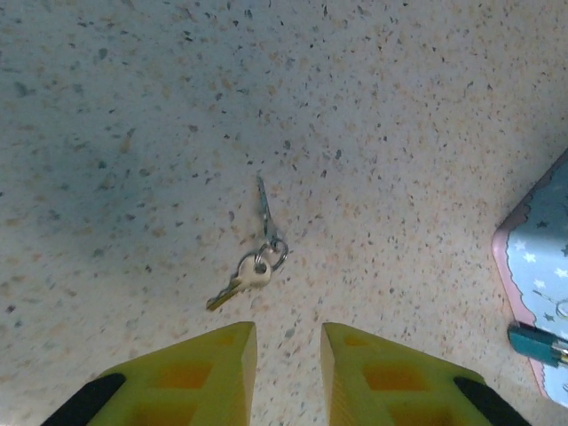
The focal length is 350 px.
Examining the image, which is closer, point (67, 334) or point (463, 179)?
point (67, 334)

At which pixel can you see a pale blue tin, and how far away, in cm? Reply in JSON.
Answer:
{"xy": [543, 257], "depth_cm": 19.7}

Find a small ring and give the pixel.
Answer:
(276,253)

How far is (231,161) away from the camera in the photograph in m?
0.135

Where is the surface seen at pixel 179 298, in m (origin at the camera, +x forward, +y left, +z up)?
(0.130, 0.039, -0.033)

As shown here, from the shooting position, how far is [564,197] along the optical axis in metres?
0.216

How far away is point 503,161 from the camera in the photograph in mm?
221

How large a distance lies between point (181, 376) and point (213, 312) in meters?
0.065

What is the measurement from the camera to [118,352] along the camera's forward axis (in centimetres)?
12.2

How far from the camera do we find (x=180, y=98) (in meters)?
0.124

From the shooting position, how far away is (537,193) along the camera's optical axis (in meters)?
0.233

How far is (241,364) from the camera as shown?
0.070m

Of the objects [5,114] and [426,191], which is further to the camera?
[426,191]

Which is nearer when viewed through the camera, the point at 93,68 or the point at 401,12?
the point at 93,68

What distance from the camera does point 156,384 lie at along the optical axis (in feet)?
0.208

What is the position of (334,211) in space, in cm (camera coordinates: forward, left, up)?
(16.0, -2.3, 0.0)

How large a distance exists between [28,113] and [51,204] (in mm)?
28

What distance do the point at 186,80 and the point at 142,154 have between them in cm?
3.1

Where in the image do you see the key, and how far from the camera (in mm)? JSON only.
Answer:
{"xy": [241, 280], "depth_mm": 142}

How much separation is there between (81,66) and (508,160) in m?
0.241
